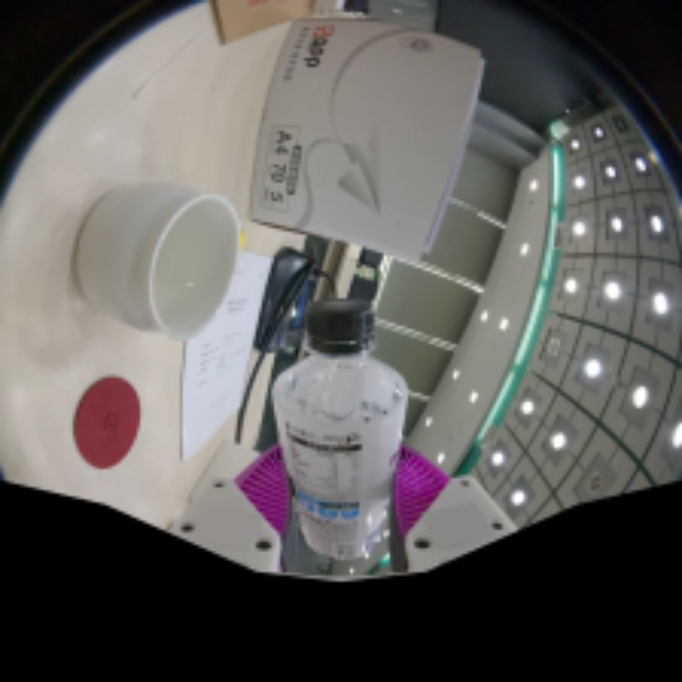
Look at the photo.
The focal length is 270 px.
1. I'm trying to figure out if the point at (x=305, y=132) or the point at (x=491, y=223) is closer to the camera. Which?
the point at (x=305, y=132)
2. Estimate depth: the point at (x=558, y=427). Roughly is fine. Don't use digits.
one hundred seventy-four centimetres
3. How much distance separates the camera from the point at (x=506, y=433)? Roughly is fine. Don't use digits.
two hundred sixty centimetres
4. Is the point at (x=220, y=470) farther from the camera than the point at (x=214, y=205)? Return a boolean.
true
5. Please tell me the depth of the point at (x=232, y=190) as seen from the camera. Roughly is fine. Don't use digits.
twenty-four centimetres
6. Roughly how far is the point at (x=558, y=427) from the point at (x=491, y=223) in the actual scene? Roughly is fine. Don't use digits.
four hundred centimetres
